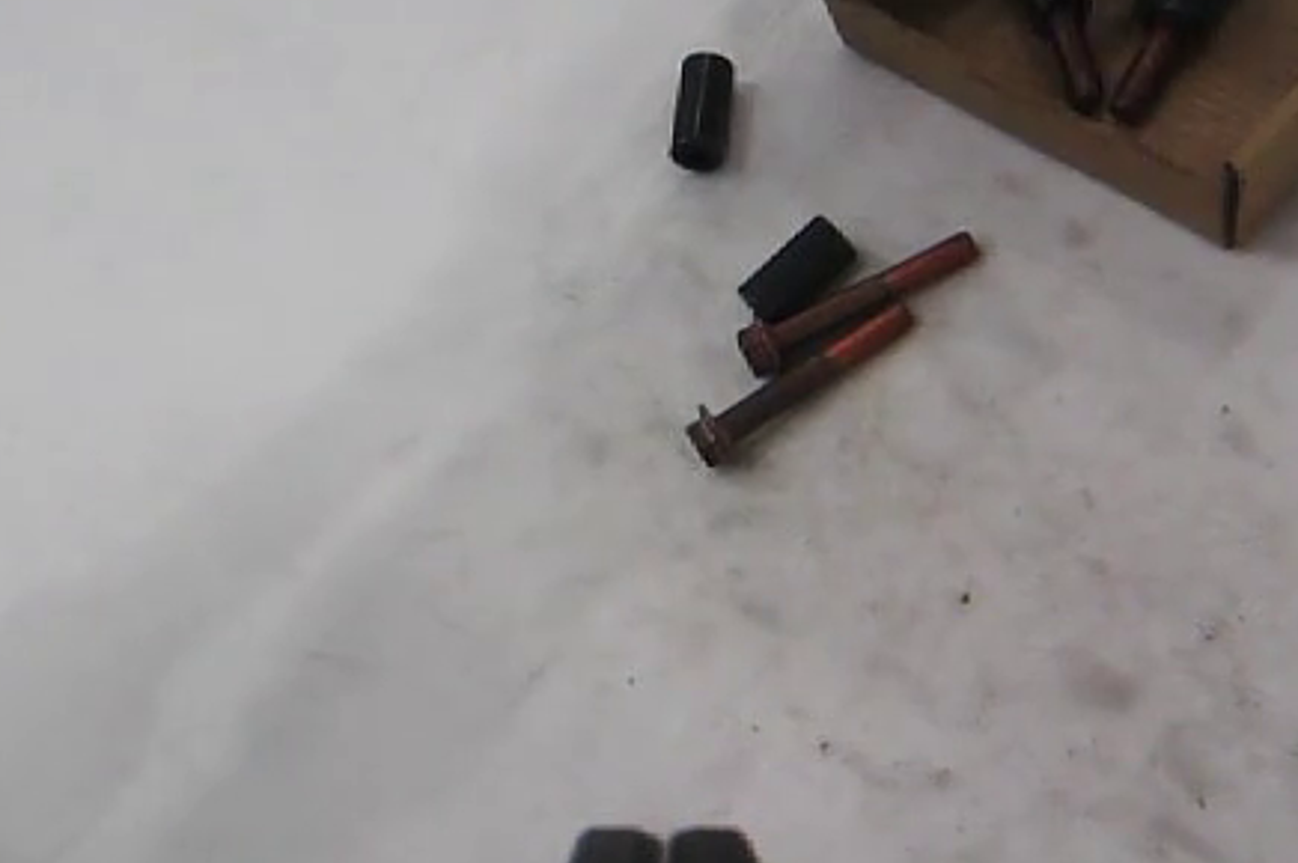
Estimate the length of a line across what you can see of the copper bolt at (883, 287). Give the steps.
Actual size ≈ 7.3 cm
Edge pixels: (745, 357), (974, 243)
Size in the image = √((974 - 745)² + (357 - 243)²) = 256 px
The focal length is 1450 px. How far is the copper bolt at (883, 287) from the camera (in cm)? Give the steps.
Depth = focal length × actual size / size in the image = 1450 × 7.3 / 256 = 41.3 cm
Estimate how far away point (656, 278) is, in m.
0.467
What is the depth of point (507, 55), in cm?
52.7
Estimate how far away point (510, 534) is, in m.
0.455
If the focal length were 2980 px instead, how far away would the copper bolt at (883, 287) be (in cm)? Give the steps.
Depth = focal length × actual size / size in the image = 2980 × 7.3 / 256 = 85.0 cm
